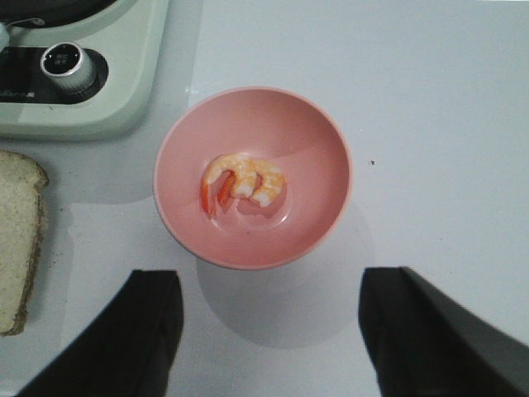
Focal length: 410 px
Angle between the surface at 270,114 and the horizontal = 64 degrees
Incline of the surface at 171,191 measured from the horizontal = 69 degrees
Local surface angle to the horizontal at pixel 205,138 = 66 degrees
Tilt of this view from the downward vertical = 21 degrees
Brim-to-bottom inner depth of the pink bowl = 5.1 cm
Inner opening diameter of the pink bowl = 12.7 cm
